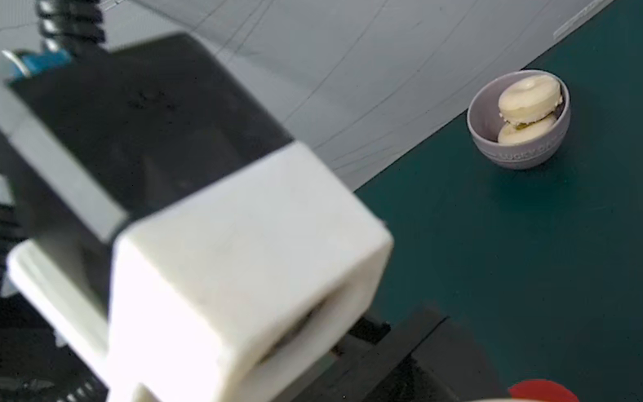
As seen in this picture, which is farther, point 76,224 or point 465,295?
point 465,295

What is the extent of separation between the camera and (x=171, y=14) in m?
0.651

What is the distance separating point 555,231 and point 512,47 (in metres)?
0.340

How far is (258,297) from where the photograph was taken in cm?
6.9

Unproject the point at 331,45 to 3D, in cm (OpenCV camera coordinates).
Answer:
(2.1, -17.1, 71.4)

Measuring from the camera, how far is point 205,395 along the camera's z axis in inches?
2.80

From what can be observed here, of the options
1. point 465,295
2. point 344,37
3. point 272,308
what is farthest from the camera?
point 344,37

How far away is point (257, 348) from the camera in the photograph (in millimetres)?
68

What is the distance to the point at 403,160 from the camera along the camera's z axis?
2.418 ft

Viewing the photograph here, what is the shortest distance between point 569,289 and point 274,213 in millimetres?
497

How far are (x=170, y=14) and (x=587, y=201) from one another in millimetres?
469

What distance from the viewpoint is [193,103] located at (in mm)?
83

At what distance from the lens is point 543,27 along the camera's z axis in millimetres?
799

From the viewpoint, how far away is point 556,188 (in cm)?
58.9

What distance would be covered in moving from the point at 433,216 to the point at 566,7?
392 millimetres

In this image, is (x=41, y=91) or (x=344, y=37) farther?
(x=344, y=37)

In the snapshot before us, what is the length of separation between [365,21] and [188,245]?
679 mm

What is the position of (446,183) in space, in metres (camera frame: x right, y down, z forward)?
(0.156, -0.022, 0.673)

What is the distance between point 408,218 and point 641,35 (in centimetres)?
39.3

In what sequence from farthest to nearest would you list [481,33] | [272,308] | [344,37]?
[481,33] > [344,37] > [272,308]

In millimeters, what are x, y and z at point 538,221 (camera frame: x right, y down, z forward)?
(238, 17, 571)

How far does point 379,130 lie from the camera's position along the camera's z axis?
2.588 feet
